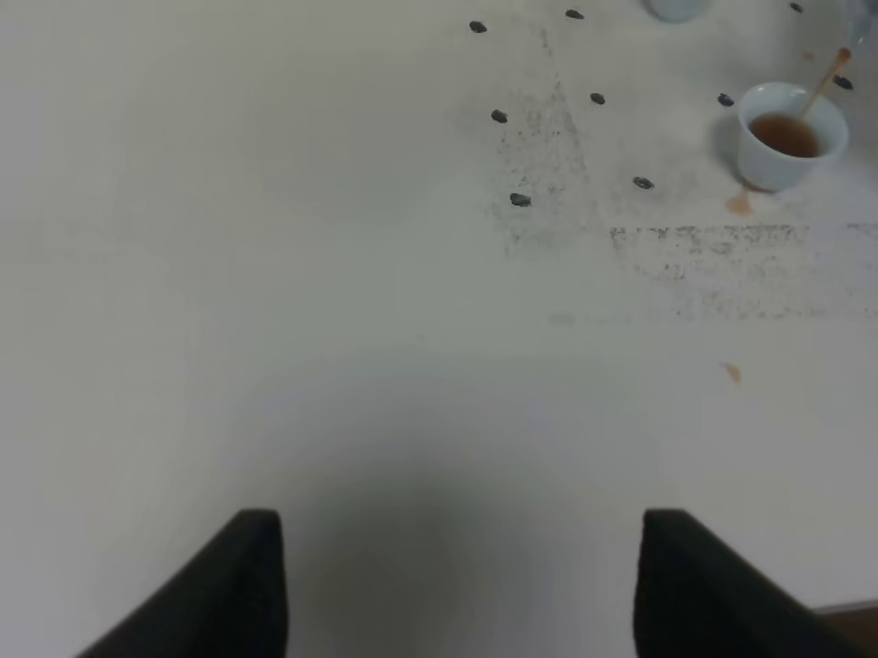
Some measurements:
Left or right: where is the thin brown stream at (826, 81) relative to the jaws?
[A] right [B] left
[A]
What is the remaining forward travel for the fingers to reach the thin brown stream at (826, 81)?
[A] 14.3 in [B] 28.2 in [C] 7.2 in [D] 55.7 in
[A]
